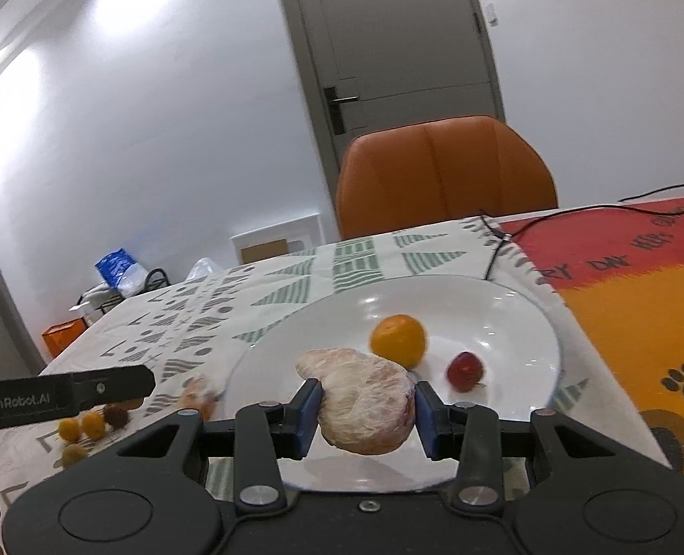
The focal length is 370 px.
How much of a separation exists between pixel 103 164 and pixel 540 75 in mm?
2165

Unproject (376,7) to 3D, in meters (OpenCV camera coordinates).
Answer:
(0.129, -1.252, 1.390)

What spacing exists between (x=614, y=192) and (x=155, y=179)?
6.608 ft

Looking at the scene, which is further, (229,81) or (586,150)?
(229,81)

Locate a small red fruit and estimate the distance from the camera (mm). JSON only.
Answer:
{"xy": [463, 370], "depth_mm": 207}

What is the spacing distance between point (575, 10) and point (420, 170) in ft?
2.346

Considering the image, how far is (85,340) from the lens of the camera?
0.508 meters

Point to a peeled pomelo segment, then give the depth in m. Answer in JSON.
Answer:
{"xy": [365, 400], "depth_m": 0.122}

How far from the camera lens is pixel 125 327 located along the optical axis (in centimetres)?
50.2

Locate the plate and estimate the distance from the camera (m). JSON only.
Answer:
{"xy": [519, 318], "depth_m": 0.222}

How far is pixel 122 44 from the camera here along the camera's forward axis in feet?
4.835

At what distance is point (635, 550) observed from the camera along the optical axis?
1.18 inches

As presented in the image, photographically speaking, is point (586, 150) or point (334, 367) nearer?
point (334, 367)

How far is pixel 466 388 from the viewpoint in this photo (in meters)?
0.208

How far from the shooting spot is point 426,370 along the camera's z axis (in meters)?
0.243

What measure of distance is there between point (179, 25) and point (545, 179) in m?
1.825

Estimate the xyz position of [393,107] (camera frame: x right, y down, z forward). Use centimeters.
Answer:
(22.1, -77.8, 157.4)

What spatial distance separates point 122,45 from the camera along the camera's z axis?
4.840 feet

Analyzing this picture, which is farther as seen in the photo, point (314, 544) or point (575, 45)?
point (575, 45)

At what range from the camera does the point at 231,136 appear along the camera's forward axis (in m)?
1.671
